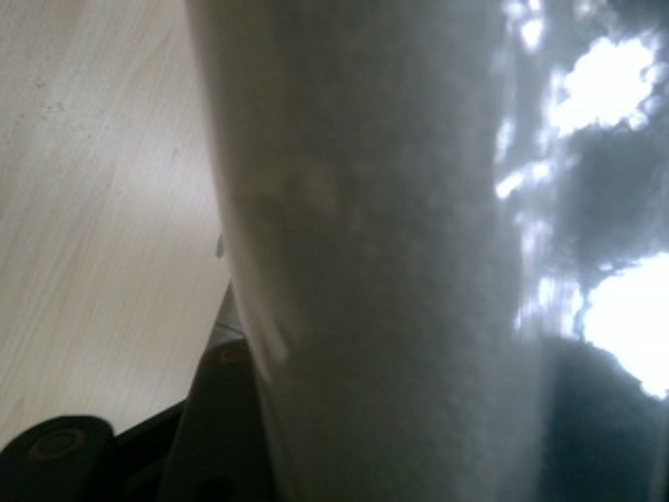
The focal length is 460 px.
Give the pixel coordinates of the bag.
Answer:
(446,252)

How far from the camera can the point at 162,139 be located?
1.103ft

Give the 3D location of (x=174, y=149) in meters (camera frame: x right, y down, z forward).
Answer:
(-0.126, -0.080, 0.362)

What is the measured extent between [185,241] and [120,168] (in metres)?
0.167

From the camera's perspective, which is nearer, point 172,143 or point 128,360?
point 172,143

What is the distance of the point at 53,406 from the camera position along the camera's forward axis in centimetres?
32.7

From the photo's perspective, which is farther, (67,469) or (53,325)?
(53,325)

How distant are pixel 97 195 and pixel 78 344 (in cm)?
11.6

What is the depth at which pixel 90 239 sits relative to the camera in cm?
29.4

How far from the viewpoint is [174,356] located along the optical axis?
1.853 ft

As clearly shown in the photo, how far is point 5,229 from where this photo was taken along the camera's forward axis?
0.723 feet

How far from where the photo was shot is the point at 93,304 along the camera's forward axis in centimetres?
32.9

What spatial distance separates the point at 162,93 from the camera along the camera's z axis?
0.313 meters

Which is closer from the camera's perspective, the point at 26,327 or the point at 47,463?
the point at 47,463

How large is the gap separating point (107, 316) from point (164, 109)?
16.5 cm

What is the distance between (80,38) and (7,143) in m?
0.062

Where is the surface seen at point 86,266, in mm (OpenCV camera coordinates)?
(-163, 10, 303)

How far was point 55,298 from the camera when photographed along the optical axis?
0.280m
